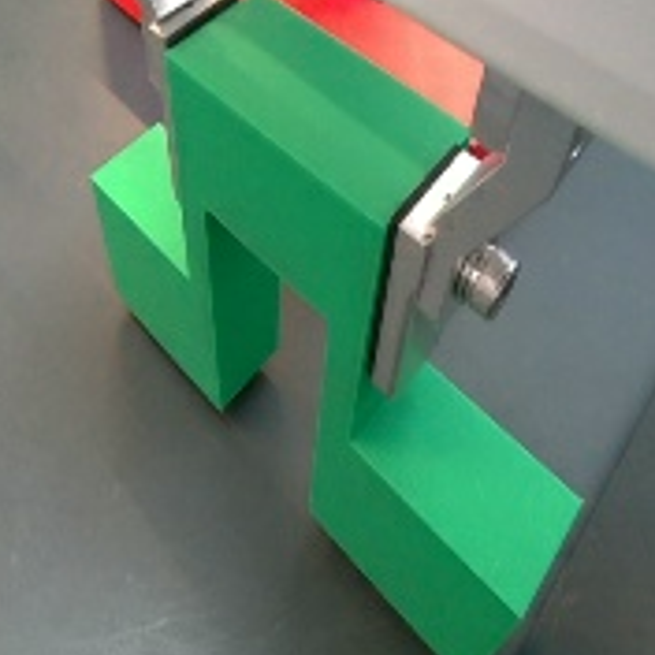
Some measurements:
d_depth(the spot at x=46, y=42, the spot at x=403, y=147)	18 cm
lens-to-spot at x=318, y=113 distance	12 cm
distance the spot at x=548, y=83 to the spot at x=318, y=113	6 cm
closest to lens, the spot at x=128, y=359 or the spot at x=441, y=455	the spot at x=441, y=455
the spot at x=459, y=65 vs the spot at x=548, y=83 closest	the spot at x=548, y=83
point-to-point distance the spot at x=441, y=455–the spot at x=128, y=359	13 cm
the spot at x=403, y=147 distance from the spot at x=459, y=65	12 cm
